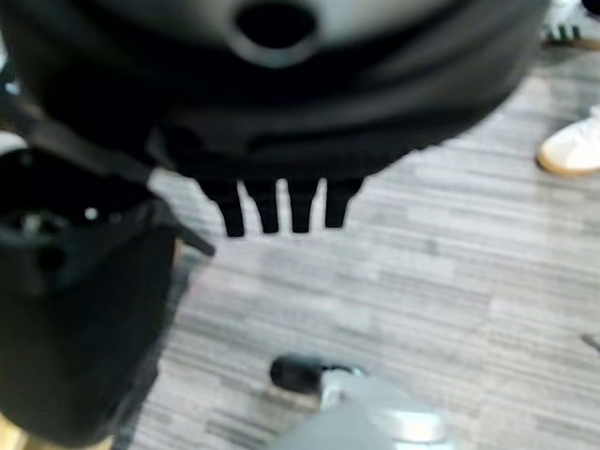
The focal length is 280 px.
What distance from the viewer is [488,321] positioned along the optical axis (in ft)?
1.62

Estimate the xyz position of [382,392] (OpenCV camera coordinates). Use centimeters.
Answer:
(8.0, 15.3, 26.8)

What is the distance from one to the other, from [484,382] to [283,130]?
0.58 m

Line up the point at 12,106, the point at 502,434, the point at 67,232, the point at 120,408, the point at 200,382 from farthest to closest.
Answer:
the point at 200,382 → the point at 502,434 → the point at 12,106 → the point at 120,408 → the point at 67,232

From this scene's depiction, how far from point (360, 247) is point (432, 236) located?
14.2cm

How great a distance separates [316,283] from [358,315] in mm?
102

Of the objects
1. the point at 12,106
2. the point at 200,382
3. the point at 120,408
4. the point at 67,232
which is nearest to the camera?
the point at 67,232

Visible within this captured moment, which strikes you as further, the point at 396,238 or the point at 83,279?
the point at 396,238

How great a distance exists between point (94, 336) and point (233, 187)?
0.211 ft

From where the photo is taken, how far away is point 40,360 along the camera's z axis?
7.2 centimetres

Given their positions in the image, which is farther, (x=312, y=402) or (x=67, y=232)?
(x=312, y=402)

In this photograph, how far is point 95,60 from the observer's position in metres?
0.04

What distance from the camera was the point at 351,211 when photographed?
2.002ft

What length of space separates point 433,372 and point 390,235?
258 millimetres

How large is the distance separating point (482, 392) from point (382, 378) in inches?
6.30

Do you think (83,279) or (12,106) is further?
(12,106)

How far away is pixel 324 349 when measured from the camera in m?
0.53

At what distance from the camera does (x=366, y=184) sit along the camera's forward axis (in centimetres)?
62.4

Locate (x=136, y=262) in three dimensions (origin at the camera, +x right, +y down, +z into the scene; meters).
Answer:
(-0.047, 0.009, 0.082)

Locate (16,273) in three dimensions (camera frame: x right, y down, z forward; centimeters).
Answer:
(-6.0, 0.9, 5.9)

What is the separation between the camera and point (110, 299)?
0.08 metres

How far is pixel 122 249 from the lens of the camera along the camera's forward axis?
75 mm

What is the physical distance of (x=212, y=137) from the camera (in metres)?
0.05
